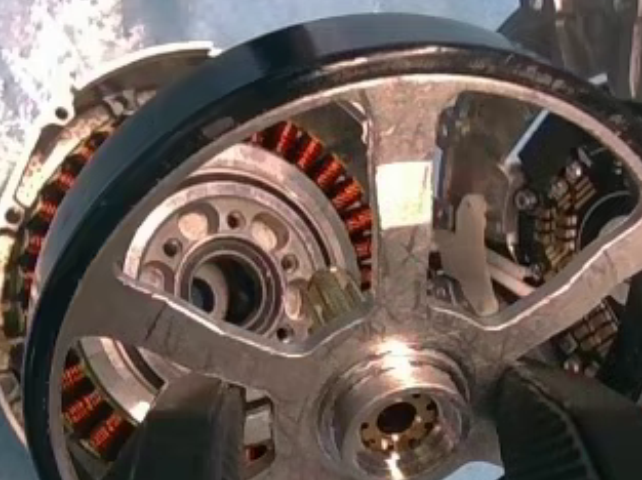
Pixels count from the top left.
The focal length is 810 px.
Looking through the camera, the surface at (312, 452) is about 10 cm away.
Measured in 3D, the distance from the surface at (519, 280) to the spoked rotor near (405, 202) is 3 cm.
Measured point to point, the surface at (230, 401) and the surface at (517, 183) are 5 cm apart.
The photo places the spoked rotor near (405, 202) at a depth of 9 cm.
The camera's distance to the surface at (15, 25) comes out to 18 cm.
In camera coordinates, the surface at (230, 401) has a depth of 8 cm.
